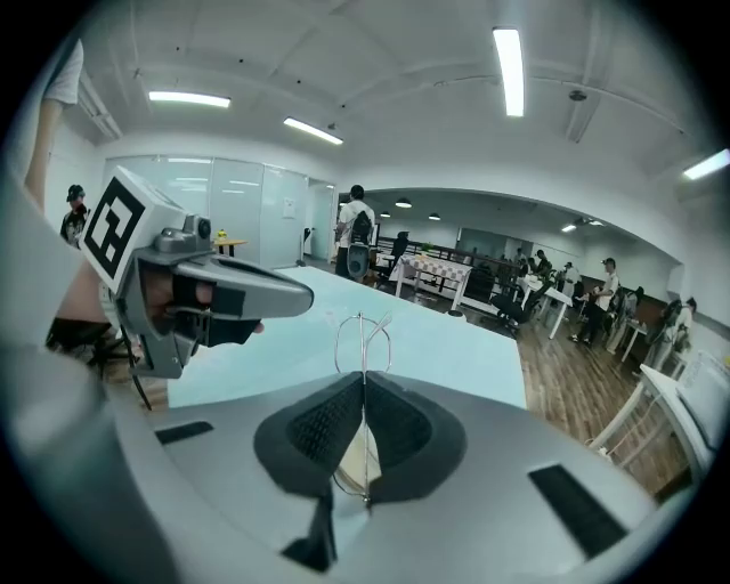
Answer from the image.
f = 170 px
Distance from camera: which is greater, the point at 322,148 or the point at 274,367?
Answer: The point at 322,148 is the farther one.
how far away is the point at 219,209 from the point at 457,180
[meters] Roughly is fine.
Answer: My estimate is 4.5 m.
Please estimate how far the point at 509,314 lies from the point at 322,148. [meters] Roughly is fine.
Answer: About 5.2 m, straight-line.
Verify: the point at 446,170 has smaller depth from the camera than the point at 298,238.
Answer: yes
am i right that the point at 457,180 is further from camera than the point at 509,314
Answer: yes
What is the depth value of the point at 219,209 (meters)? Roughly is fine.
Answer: It's about 2.6 m away.
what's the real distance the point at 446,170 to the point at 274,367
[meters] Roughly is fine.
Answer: I get 3.8 m.
